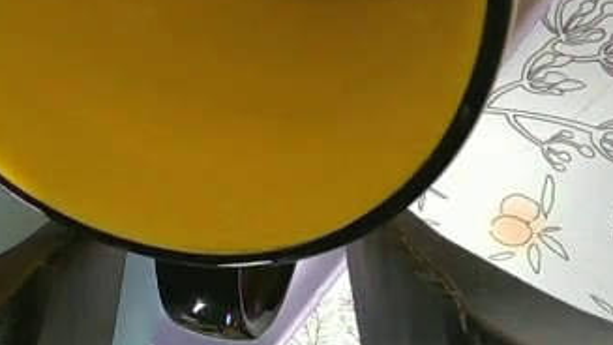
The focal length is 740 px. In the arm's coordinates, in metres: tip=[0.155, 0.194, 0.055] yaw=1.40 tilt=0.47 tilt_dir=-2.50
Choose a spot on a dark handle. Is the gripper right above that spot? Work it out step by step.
Dark handle: at (229, 304)
Spot straight below the gripper: (235, 193)
Offset right in the image: about 0.007 m
Offset up in the image: about -0.009 m
Image right, in the arm's axes = (cos(yaw), sin(yaw)) = (cos(1.40), sin(1.40)) = (0.170, 0.985)
Image up, in the arm's axes = (-sin(yaw), cos(yaw)) = (-0.985, 0.170)
Move = offset right * image right + offset up * image up = 0.007 * (0.170, 0.985) + (-0.009) * (-0.985, 0.170) = (0.010, 0.005) m
New position = tip + move = (0.155, 0.194) + (0.010, 0.005) = (0.165, 0.199) m
Distance to move = sqrt(0.010^2 + 0.005^2) = 0.011 m
Lined up (within 0.02 m)? 0.011 < 0.02, so yes
